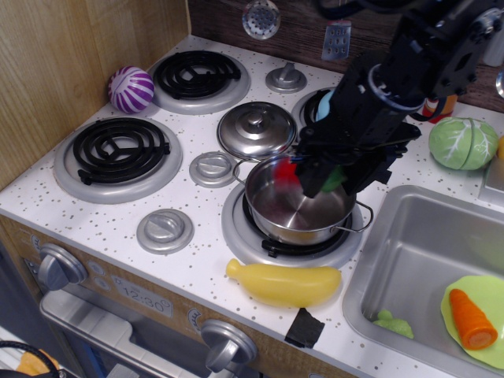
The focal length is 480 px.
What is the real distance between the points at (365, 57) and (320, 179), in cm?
9.1
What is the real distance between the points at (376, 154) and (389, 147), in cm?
1.1
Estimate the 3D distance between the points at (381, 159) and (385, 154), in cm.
0.5
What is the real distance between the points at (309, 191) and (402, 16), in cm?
14.2
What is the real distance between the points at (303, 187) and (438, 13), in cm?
16.5
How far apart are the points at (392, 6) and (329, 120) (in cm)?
13.9
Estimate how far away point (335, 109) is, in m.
0.345
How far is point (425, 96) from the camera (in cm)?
30.4
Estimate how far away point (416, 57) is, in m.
0.278
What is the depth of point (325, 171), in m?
0.344
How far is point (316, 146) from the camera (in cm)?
33.7
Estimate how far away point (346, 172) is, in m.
0.402
